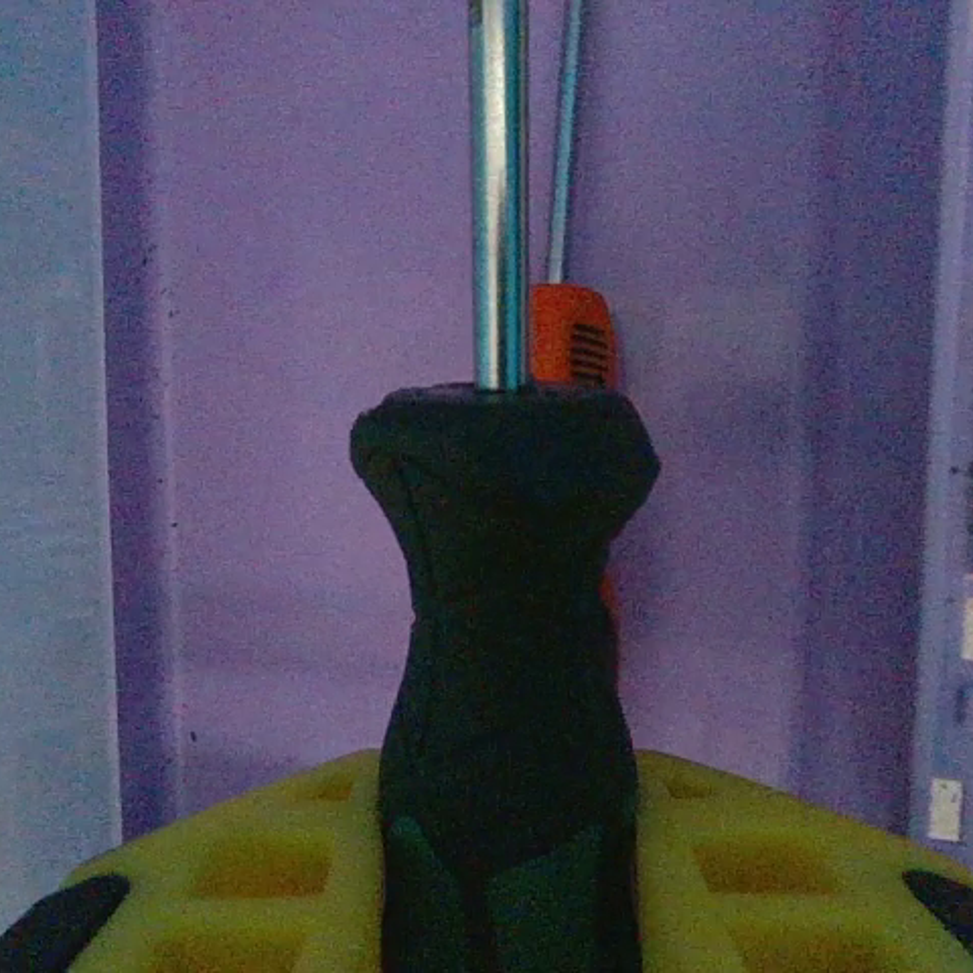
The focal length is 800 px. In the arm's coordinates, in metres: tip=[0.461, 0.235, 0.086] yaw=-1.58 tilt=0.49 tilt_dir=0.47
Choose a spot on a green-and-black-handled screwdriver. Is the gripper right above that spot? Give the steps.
Green-and-black-handled screwdriver: at (507, 609)
Where the gripper would land: (511, 789)
Gap right in the picture ≈ 0.006 m
Gap up in the picture ≈ 0.026 m
Picture right, in the arm's axes = (cos(yaw), sin(yaw)) = (cos(-1.58), sin(-1.58)) = (-0.009, -1.000)
Picture up, in the arm's axes = (-sin(yaw), cos(yaw)) = (1.000, -0.009)
Move = gap right * picture right + gap up * picture up = 0.006 * (-0.009, -1.000) + 0.026 * (1.000, -0.009) = (0.026, -0.006) m
New position = tip + move = (0.461, 0.235) + (0.026, -0.006) = (0.487, 0.229) m
Distance to move = sqrt(0.026^2 + (-0.006)^2) = 0.027 m
Lined up (within 0.02 m)? 0.027 >= 0.02, so no
